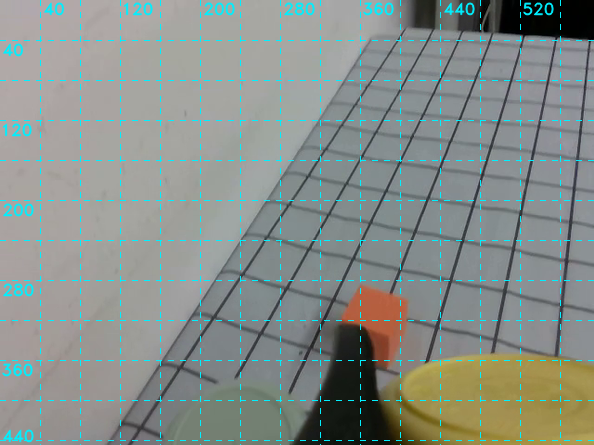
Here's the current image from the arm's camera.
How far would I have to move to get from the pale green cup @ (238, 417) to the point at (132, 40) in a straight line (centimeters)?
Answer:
23.4
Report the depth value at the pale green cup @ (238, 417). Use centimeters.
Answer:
22.4
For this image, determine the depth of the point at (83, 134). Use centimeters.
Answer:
32.6
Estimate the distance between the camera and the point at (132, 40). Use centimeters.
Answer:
34.1
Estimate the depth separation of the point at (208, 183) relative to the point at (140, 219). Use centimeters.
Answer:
7.4
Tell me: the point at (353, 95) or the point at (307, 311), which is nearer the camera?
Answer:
point at (307, 311)
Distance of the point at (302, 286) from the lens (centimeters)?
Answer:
49.0
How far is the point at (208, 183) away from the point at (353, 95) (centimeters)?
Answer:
31.6
